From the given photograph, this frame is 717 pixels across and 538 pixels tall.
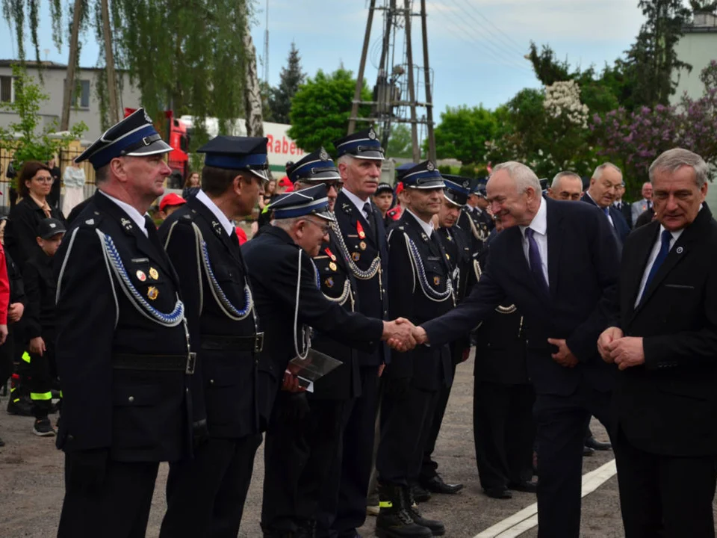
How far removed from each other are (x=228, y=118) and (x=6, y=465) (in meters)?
23.5

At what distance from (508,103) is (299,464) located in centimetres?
3629

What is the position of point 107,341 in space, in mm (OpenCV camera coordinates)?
(-998, 290, 4291)

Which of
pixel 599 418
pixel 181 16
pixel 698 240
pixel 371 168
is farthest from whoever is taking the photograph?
pixel 181 16

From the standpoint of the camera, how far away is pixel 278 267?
5873 mm

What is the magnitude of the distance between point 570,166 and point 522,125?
95.4 inches

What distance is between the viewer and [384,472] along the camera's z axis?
7.10 m

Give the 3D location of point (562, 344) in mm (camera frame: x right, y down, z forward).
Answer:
(1111, 414, 5897)

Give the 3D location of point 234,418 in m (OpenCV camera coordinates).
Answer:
(-0.58, 0.70, 5.04)

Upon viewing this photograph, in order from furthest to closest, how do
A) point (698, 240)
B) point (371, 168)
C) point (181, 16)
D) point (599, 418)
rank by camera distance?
point (181, 16), point (371, 168), point (599, 418), point (698, 240)

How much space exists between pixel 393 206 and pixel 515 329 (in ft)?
20.8

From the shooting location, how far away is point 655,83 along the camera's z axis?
188ft

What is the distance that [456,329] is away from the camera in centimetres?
675

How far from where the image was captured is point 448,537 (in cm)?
694

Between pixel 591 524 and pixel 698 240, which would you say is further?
pixel 591 524

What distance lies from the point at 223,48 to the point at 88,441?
2736 cm

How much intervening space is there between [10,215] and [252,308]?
580 cm

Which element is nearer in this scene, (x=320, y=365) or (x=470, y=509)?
(x=320, y=365)

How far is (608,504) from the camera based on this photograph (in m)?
7.77

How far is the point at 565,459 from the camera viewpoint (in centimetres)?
582

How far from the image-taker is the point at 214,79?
1213 inches

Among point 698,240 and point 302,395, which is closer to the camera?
point 698,240

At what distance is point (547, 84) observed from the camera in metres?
54.4
